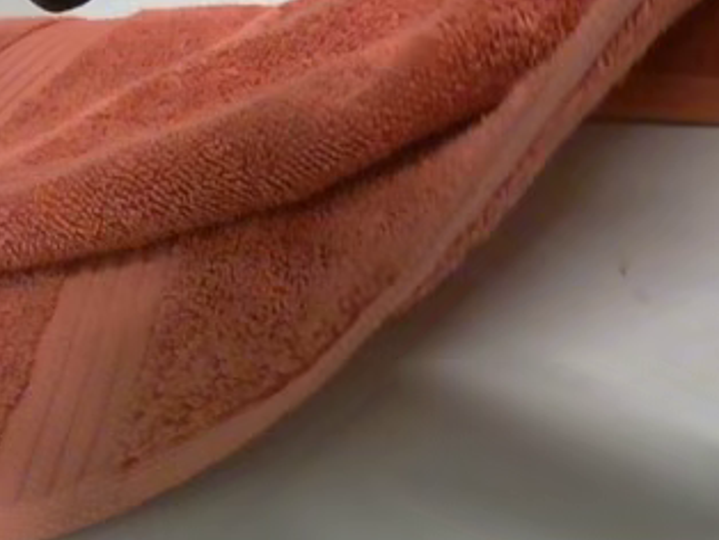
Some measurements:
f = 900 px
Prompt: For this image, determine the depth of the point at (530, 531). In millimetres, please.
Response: roughly 141 mm

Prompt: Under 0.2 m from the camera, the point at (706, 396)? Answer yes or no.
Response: yes

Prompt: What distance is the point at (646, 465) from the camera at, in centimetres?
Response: roughly 14.4 cm

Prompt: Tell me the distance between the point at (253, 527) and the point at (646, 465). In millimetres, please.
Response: roughly 66 mm

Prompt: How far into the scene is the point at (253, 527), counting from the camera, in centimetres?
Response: roughly 15.8 cm

